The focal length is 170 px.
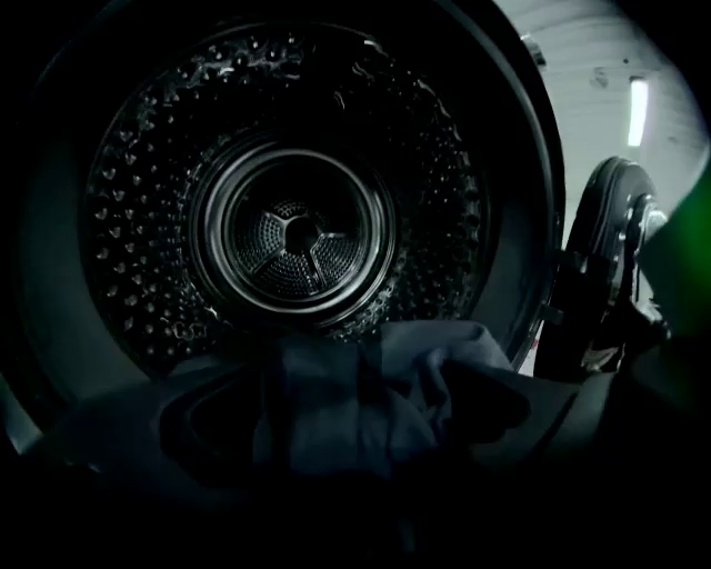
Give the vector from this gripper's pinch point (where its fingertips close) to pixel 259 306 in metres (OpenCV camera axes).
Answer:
(-0.289, 0.014, 0.340)

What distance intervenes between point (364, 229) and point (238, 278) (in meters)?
0.400

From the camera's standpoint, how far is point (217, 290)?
37.0 cm

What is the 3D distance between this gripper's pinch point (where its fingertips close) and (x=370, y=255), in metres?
0.450

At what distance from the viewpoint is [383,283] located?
55.2 centimetres

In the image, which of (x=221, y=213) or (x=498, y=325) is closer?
(x=498, y=325)

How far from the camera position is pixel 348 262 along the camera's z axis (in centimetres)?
52.8

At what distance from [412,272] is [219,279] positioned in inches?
20.63

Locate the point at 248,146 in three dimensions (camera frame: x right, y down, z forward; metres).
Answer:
(-0.258, -0.332, 0.295)

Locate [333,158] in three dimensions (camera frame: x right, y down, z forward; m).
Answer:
(-0.058, -0.344, 0.395)

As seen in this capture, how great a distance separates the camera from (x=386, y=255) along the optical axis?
0.538m

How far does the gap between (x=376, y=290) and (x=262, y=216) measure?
1.345 ft

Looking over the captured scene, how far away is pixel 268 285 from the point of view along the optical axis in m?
0.457

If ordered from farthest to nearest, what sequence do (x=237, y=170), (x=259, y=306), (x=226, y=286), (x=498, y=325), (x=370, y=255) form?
(x=370, y=255)
(x=259, y=306)
(x=226, y=286)
(x=237, y=170)
(x=498, y=325)

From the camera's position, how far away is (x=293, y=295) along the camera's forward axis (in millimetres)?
495

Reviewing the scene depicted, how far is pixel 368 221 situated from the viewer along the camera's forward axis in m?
0.502

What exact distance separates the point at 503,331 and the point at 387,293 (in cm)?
36.8

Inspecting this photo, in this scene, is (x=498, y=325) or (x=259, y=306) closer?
(x=498, y=325)

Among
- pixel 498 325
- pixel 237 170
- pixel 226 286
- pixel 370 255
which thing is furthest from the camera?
pixel 370 255

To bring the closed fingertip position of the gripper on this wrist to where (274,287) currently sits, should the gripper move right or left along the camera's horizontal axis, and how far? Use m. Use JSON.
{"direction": "left", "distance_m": 0.244}

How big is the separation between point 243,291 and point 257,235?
6.43 inches

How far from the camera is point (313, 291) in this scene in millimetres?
515

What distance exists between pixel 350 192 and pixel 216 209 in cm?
36.8

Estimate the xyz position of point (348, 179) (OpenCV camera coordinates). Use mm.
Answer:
(-20, -301, 438)

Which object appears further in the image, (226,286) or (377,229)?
(377,229)

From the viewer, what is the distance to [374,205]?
0.483 meters
